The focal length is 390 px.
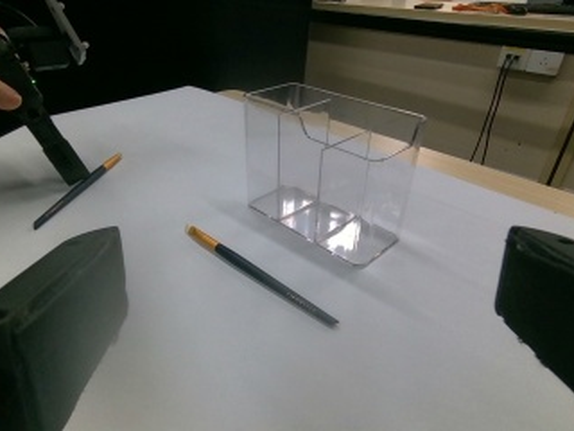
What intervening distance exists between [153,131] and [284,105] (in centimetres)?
24.7

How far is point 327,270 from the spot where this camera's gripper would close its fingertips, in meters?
0.176

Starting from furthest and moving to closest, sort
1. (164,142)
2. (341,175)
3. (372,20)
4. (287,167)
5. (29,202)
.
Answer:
(372,20) → (164,142) → (29,202) → (287,167) → (341,175)

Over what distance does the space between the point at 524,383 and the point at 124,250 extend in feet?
0.890

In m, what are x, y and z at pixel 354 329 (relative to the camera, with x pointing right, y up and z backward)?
(0.040, -0.069, -0.237)

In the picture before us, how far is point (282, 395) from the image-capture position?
0.648 feet

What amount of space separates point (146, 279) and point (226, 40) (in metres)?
1.010

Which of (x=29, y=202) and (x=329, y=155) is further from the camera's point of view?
(x=29, y=202)

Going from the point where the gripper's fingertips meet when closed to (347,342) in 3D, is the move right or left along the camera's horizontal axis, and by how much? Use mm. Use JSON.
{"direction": "right", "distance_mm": 30}

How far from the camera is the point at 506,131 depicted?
53.43 inches

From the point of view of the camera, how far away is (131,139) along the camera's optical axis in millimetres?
483

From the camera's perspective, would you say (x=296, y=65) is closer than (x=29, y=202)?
No

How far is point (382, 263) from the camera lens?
29.2 cm

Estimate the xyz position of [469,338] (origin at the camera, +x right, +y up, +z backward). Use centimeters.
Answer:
(10.8, -7.3, -23.4)

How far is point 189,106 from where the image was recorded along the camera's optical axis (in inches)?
23.67

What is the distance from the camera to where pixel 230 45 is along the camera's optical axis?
1.130 meters

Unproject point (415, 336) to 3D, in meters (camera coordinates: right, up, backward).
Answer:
(0.076, -0.072, -0.234)

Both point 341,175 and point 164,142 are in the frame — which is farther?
point 164,142

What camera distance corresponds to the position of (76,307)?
65 mm

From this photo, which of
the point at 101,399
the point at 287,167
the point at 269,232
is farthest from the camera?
the point at 269,232

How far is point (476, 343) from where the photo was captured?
230 mm

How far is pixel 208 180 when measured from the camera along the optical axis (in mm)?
397

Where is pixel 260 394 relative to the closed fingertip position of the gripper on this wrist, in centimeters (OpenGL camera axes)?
(-1.8, -8.5, -8.6)

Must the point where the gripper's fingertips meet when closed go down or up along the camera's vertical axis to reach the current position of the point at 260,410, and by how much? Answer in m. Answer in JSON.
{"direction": "down", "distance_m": 0.089}

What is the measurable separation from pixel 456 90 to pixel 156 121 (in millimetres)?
1210

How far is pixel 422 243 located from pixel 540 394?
13.2 centimetres

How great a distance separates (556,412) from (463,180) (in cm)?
30.0
